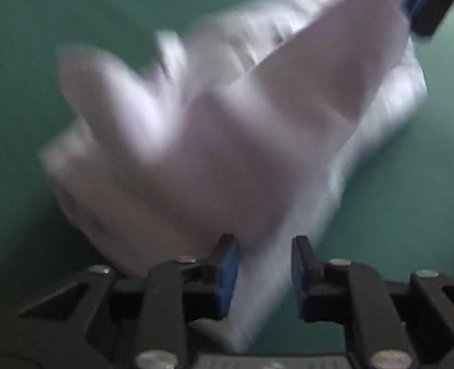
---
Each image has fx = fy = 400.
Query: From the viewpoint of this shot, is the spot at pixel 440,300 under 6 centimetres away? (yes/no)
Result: no
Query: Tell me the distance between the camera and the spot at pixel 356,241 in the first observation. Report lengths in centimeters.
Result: Close to 21.5 centimetres.
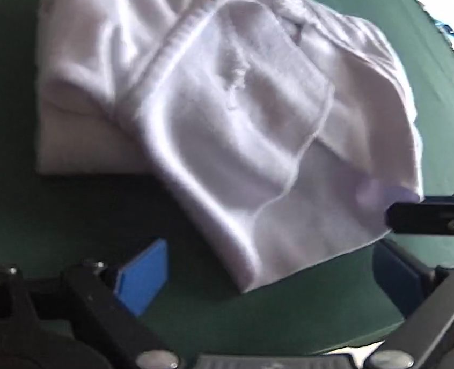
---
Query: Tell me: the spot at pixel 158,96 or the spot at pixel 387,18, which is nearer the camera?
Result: It looks like the spot at pixel 158,96 is nearer.
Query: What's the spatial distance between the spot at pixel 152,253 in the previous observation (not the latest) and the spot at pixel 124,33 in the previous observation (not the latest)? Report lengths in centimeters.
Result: I get 21.5 centimetres.
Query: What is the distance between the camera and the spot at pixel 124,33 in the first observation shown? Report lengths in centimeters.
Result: Roughly 31.3 centimetres.
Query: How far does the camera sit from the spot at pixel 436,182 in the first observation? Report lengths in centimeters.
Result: Somewhere near 23.7 centimetres.
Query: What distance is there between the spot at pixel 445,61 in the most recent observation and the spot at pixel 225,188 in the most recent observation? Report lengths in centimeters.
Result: That's roughly 43.5 centimetres.
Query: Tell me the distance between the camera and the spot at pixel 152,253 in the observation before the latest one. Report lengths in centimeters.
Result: Close to 17.4 centimetres.
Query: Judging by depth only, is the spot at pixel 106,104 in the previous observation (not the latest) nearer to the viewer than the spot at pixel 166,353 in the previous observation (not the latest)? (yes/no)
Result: no
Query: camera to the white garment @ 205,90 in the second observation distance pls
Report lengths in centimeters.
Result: The depth is 16.7 centimetres.
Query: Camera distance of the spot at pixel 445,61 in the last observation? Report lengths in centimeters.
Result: 45.1 centimetres, roughly.
